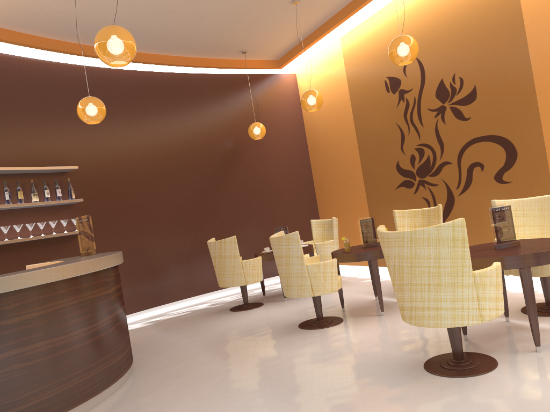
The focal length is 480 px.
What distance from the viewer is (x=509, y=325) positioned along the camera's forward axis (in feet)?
12.8

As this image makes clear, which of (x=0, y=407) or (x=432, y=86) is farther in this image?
(x=432, y=86)

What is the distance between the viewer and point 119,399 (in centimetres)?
367

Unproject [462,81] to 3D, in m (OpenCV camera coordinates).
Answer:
(2.27, -1.51, 5.78)

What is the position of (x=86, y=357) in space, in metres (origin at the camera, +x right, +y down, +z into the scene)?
(-1.40, 1.12, 3.54)

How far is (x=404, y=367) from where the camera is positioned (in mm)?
3376

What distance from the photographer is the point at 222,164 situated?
8.23m

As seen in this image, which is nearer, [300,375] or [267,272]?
[300,375]

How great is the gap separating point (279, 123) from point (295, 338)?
5.13 metres

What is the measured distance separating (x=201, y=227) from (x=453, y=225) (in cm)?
553

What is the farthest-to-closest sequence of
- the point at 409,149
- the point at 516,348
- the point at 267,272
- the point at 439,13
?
the point at 267,272 → the point at 409,149 → the point at 439,13 → the point at 516,348

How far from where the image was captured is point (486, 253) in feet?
11.6

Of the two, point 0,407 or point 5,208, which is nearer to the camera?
point 0,407

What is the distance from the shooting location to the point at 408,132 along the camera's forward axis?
669cm

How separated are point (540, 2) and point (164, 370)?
16.8ft

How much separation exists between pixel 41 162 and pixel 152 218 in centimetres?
180

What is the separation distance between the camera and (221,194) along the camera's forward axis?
816cm

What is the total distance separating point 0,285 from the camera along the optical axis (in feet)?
9.99

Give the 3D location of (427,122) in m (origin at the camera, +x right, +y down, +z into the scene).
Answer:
(2.04, -1.12, 6.35)

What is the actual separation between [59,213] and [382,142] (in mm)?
4706

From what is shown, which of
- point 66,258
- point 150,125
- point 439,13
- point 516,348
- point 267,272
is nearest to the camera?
point 516,348

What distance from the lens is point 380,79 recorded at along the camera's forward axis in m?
7.05

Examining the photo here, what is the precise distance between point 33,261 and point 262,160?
4.14m
